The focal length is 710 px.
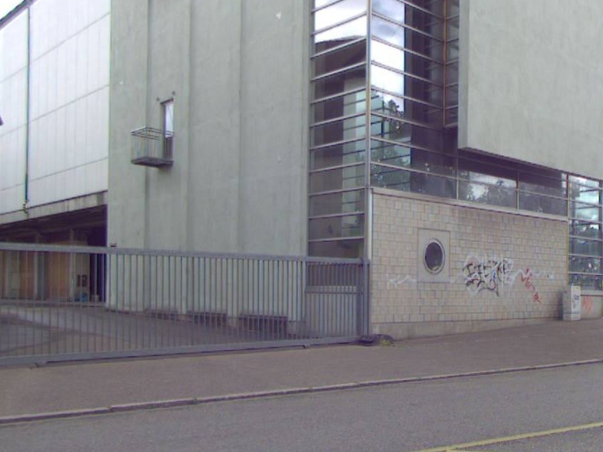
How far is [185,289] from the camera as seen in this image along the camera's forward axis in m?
20.7

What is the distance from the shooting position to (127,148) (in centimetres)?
2346

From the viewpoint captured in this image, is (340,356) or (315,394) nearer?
(315,394)

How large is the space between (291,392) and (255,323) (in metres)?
9.31

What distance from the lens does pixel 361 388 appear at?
956cm

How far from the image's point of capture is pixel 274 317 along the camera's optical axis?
1800cm

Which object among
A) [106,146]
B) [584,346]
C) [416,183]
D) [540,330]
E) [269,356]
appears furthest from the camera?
[106,146]

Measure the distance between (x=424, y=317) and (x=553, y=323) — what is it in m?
3.89

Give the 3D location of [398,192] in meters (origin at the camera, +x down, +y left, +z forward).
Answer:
(-0.87, -2.61, 18.87)

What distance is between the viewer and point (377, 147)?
64.6ft

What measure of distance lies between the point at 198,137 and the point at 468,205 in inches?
322

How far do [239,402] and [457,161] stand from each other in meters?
14.1

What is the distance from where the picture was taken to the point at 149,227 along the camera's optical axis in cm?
2245

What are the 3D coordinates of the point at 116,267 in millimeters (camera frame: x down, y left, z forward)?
(1339, 5943, 23731)

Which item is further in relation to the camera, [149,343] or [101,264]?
[101,264]

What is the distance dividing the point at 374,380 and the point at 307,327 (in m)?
6.12

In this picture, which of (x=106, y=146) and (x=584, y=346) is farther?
(x=106, y=146)

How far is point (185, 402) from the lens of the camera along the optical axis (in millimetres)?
8806

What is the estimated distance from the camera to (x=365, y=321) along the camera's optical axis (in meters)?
18.0

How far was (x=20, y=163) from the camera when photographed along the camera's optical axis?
33469 mm

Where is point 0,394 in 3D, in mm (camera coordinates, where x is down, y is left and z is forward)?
(1976, 3612, 8827)

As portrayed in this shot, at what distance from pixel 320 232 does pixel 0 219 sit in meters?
30.8

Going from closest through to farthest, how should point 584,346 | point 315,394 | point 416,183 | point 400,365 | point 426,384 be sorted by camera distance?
1. point 315,394
2. point 426,384
3. point 400,365
4. point 584,346
5. point 416,183
